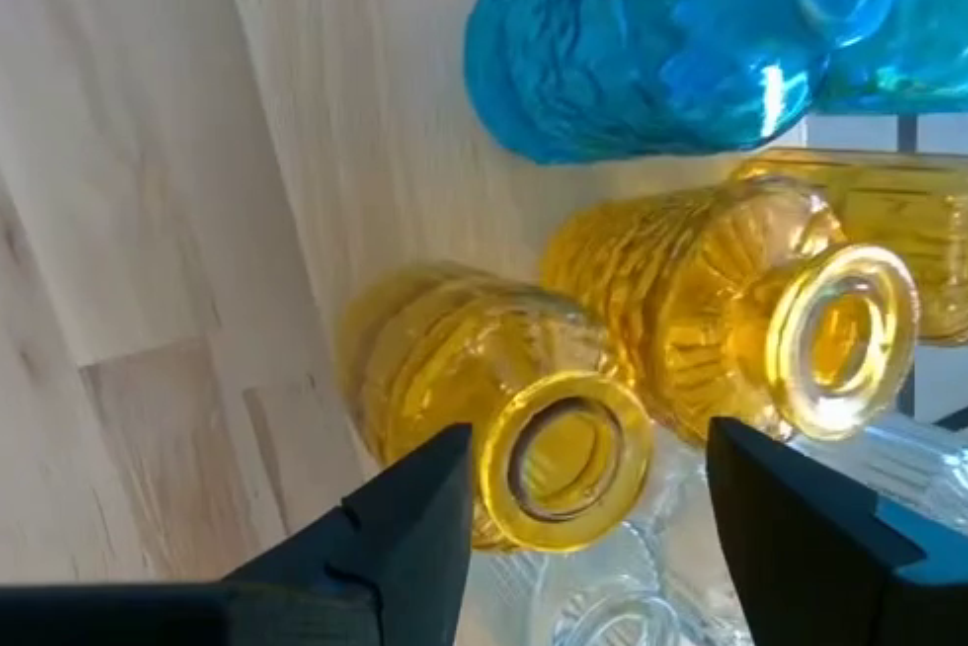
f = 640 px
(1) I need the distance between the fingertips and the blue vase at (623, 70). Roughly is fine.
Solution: 0.08 metres
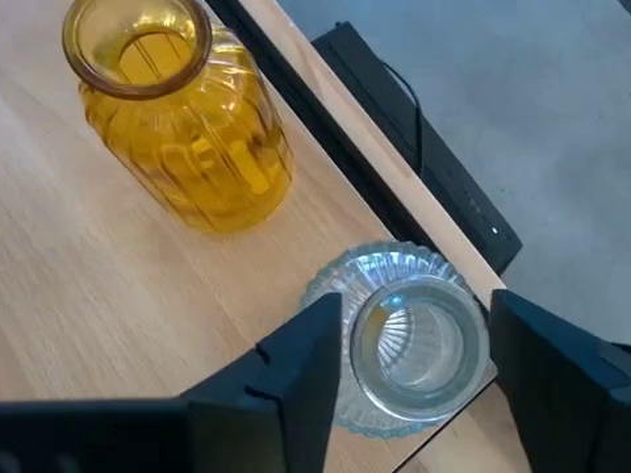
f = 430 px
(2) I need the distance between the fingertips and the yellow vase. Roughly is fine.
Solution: 0.08 metres
